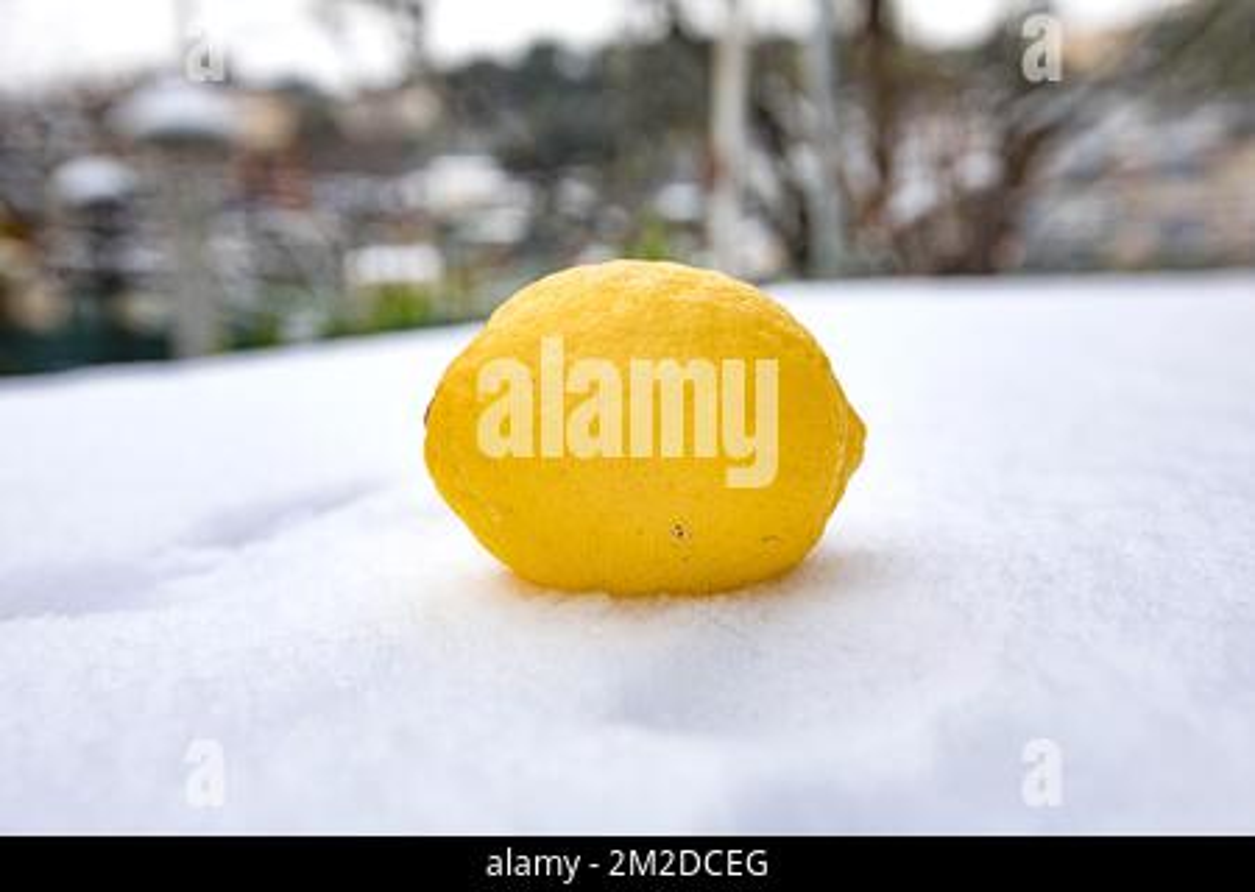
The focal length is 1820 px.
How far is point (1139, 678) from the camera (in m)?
0.354
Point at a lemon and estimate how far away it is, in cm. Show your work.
Location: (642, 433)
Endpoints: (430, 422), (860, 444)
Size in the image = sqrt((860 - 430)^2 + (444 - 422)^2) = 431 px
Real size ≈ 8.8 cm
Distance from the camera = focal length * real size / size in the image = 1820 * 8.8 / 431 = 37.2 cm
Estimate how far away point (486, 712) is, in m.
0.353
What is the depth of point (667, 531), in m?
0.369
